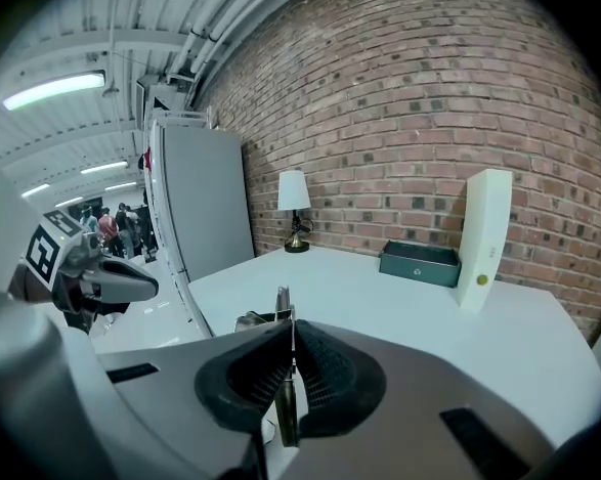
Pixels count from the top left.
the spot at pixel (416, 285) observed depth	39.6 cm
camera depth of the tabletop at (395, 310)	32.0 cm
distance camera to the spot at pixel (179, 145)	63.3 cm
